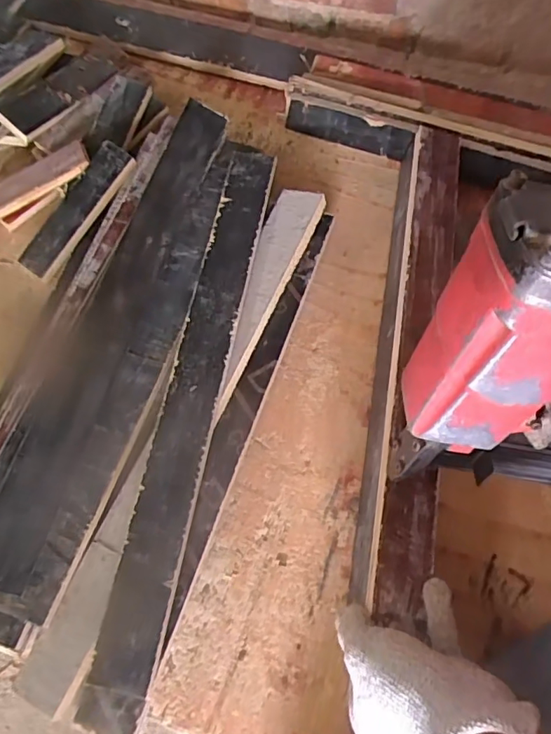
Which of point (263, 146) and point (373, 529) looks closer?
point (373, 529)

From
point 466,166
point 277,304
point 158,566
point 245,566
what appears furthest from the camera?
point 466,166

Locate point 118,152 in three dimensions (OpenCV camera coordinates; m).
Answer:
(-0.168, -0.229, 0.546)

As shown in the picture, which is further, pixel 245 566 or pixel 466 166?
pixel 466 166

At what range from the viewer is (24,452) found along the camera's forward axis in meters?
0.413

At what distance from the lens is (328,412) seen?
19.57 inches

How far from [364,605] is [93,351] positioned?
0.996ft

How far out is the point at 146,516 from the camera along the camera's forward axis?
407 millimetres

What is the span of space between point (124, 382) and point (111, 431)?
0.045 metres

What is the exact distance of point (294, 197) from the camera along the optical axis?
0.536m

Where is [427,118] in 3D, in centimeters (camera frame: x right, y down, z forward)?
(17.3, -28.4, 58.4)

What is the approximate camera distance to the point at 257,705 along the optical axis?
408mm

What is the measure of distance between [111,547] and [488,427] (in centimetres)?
30.5

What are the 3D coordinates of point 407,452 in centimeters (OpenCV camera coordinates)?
(9.7, 6.2, 37.6)

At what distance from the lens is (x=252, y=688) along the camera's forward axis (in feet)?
1.354

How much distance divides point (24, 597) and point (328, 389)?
31.2 cm

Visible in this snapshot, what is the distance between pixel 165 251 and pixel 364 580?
0.348 m

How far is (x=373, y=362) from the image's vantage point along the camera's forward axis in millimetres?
517

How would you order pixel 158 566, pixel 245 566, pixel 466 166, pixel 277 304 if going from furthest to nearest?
1. pixel 466 166
2. pixel 277 304
3. pixel 245 566
4. pixel 158 566

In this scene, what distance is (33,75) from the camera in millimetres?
585

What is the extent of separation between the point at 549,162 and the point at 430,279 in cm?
22.3

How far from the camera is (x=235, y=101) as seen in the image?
0.651 metres

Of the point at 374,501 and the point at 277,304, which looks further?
the point at 277,304
